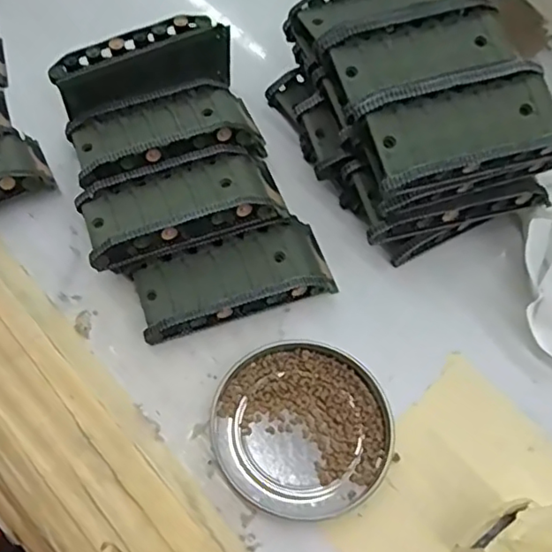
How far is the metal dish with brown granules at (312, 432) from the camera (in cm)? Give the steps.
Edge pixels: (210, 430), (393, 430)
True size ≈ 8.3 cm
Size in pixels = 393 - 210 = 183 px
Focal length ≈ 600 px
Distance from the camera = focal length · true size / size in pixels = 600 · 8.3 / 183 = 27.2 cm
